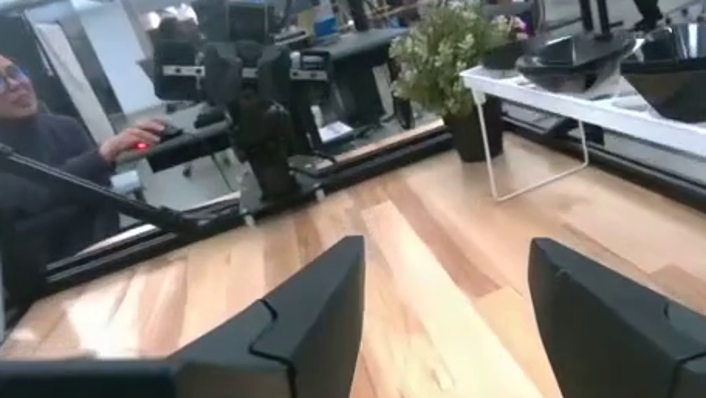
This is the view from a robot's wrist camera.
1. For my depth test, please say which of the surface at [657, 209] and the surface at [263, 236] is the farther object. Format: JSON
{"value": "surface at [263, 236]"}
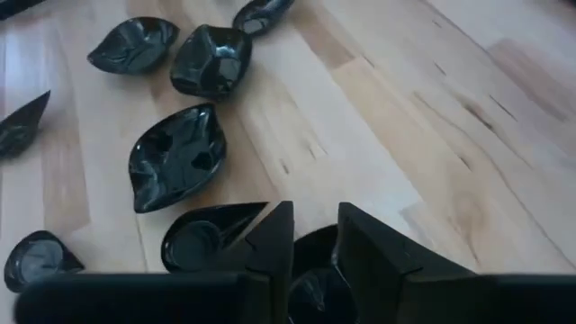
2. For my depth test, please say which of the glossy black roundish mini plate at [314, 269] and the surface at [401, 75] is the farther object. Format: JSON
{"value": "surface at [401, 75]"}
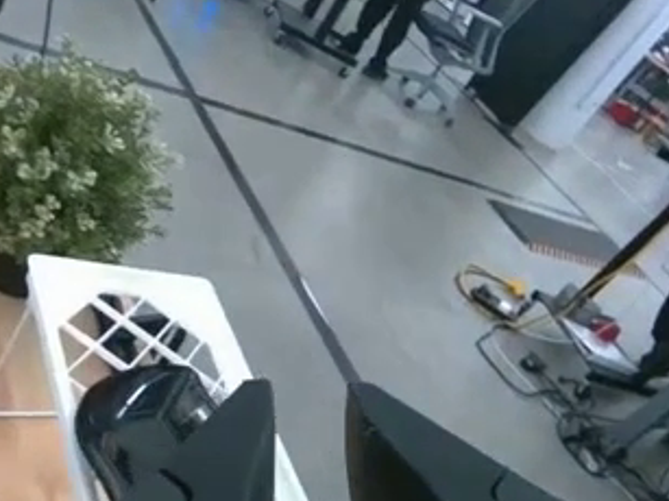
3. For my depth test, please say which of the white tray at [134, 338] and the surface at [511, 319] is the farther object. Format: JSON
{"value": "surface at [511, 319]"}
